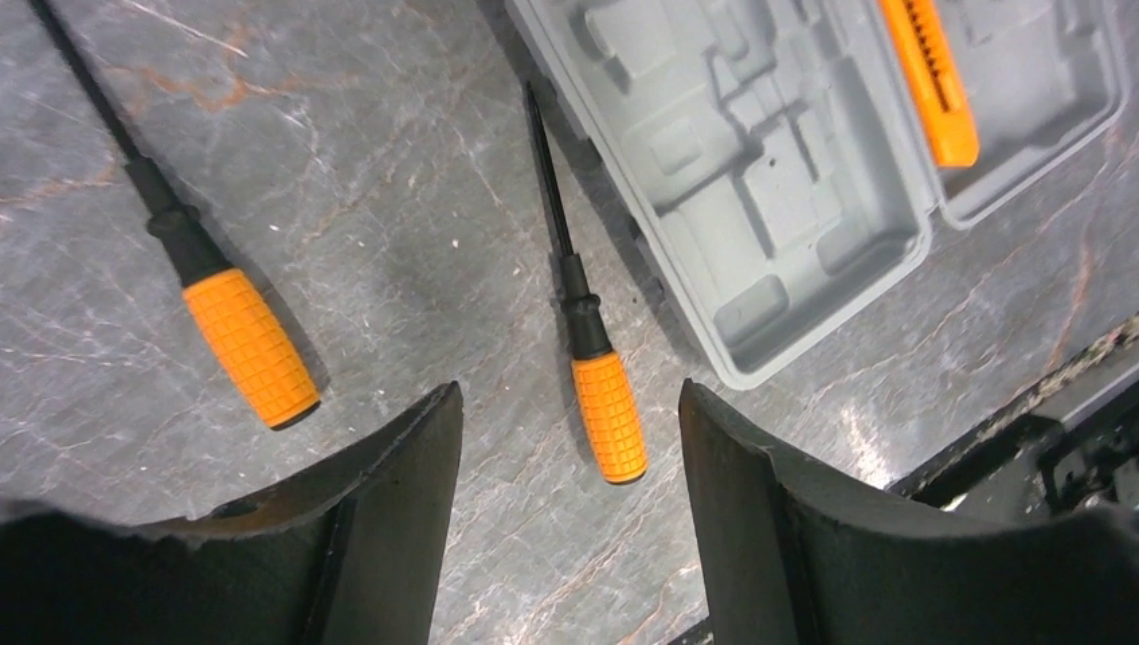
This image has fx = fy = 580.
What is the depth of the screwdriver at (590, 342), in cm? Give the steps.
Real span ≈ 15.5 cm
Edge pixels: (526, 99), (627, 482)
Span in the image = √((627 - 526)² + (482 - 99)²) = 396 px
Distance = focal length × real span / span in the image = 580 × 15.5 / 396 = 22.7 cm
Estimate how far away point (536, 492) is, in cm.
25.0
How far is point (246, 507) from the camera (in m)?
0.073
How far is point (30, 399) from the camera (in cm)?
19.1
